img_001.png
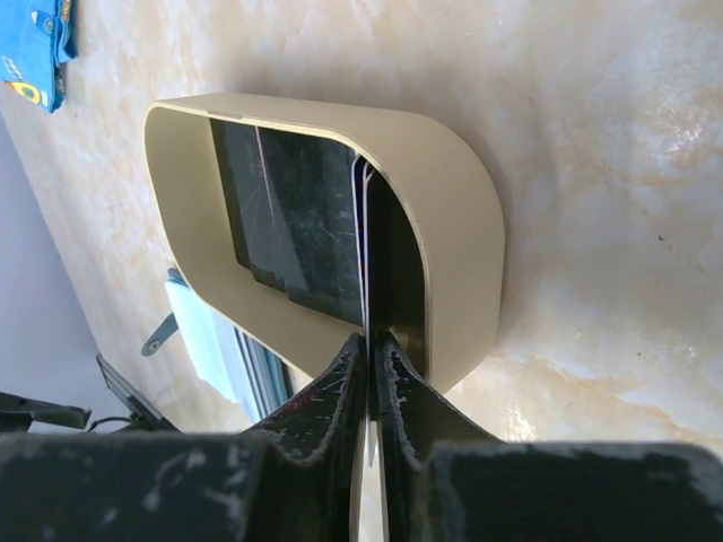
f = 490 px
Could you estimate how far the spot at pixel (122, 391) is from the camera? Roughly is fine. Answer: Around 0.88 meters.
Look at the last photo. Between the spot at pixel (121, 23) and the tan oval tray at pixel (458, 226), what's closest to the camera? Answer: The tan oval tray at pixel (458, 226).
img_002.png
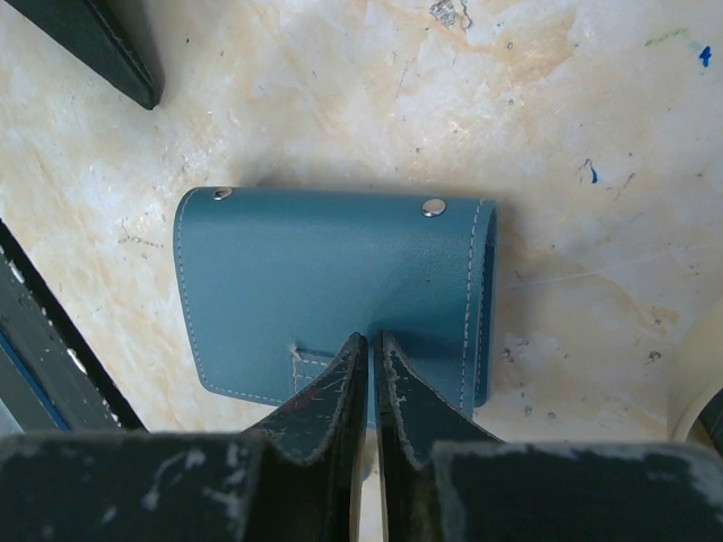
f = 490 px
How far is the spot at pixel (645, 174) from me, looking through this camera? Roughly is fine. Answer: Around 0.12 meters.
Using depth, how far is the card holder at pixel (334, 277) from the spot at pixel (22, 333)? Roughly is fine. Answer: Around 0.28 meters.
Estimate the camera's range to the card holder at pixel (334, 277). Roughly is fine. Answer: Around 0.15 meters.
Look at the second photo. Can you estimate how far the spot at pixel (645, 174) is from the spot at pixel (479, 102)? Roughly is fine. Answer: Around 0.05 meters.
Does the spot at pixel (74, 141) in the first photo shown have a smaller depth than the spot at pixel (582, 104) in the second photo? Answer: No.
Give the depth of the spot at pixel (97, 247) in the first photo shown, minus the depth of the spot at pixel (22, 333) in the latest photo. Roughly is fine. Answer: 0.30 meters.
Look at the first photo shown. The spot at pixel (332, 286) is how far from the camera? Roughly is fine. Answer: Around 0.21 meters.
